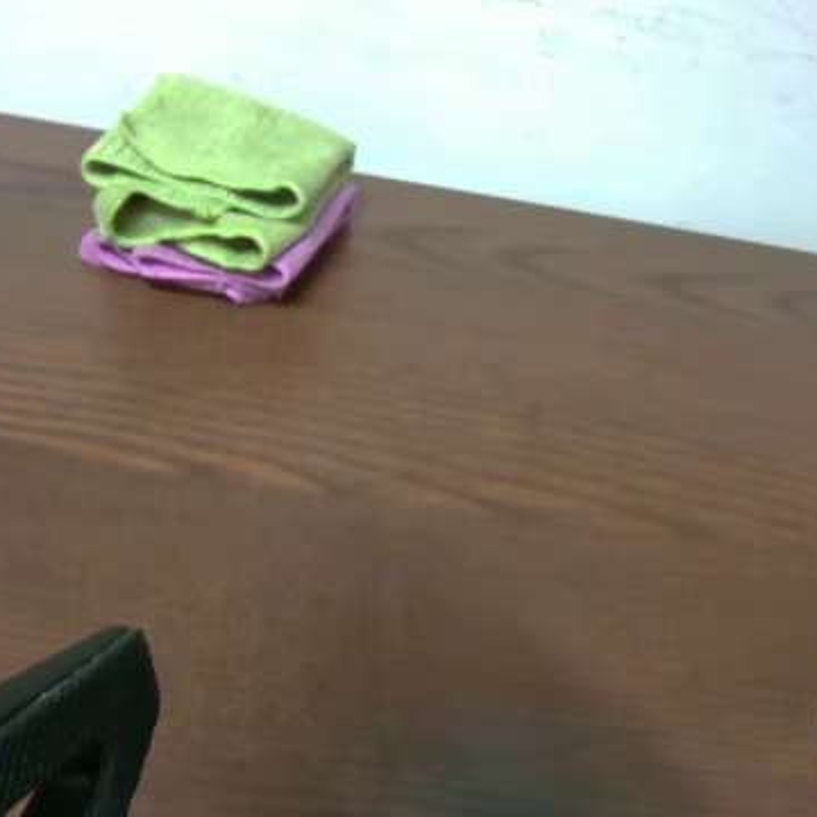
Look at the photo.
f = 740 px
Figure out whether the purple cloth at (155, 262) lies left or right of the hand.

left

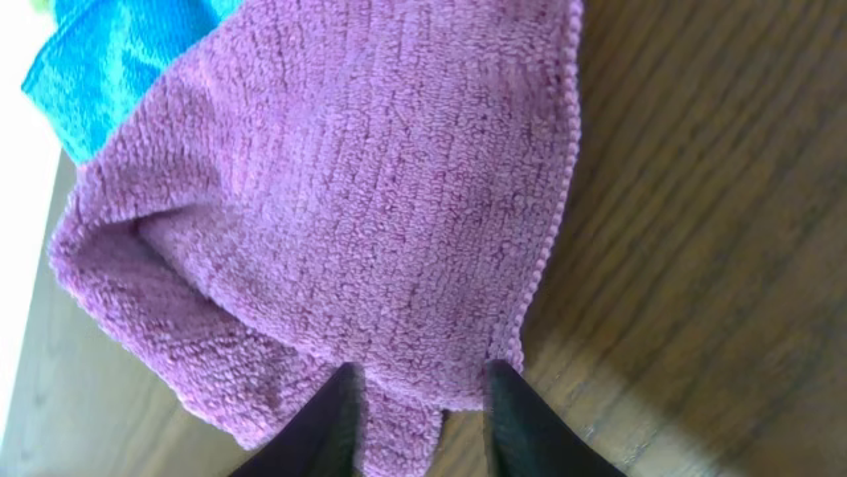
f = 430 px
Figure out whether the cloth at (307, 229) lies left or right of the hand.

left

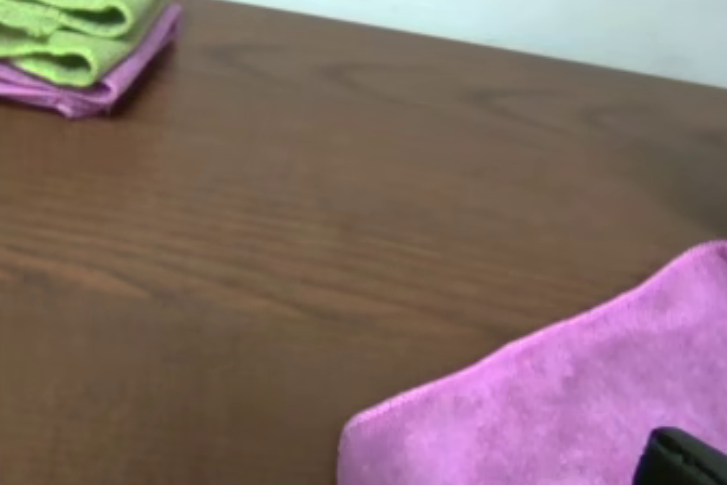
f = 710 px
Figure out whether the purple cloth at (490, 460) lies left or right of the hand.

right

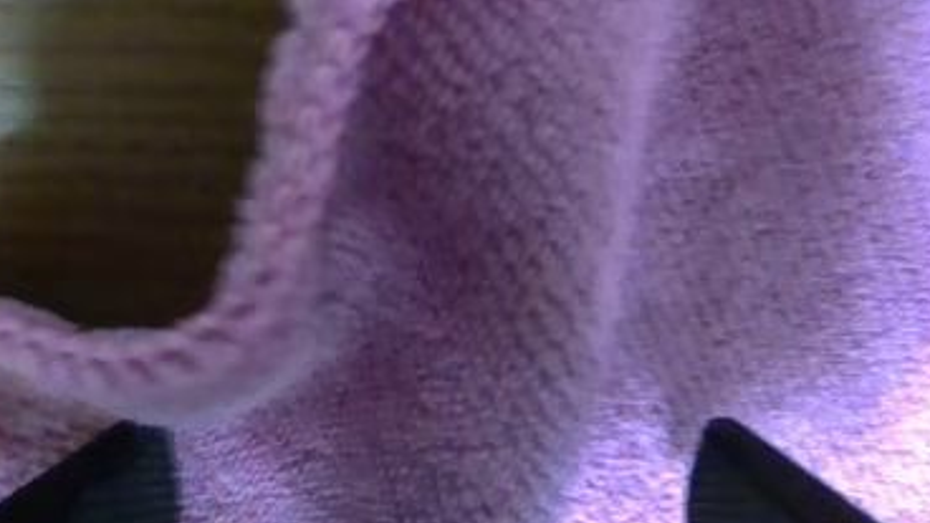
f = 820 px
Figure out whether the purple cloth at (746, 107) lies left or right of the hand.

right

